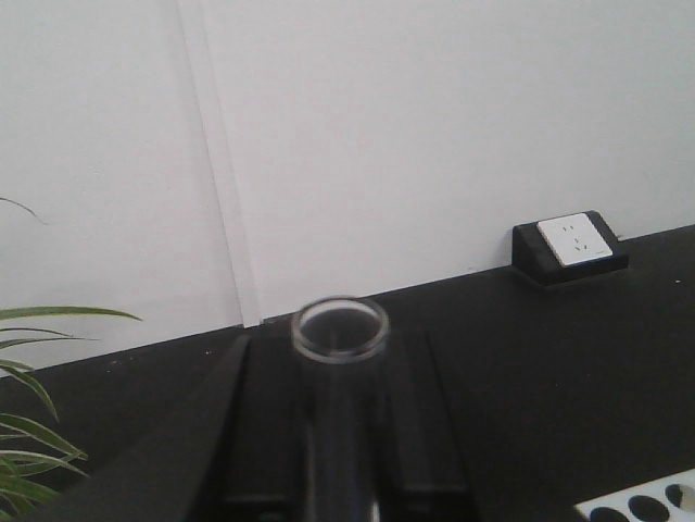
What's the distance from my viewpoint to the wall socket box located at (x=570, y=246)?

83.2 cm

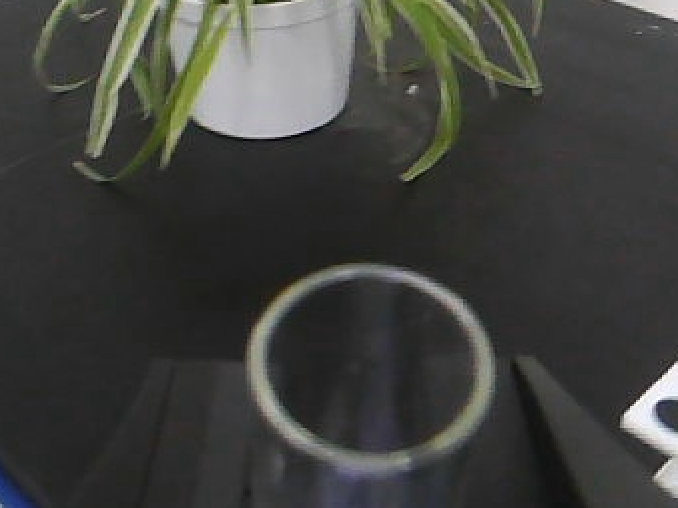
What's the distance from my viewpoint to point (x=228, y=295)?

64.7 cm

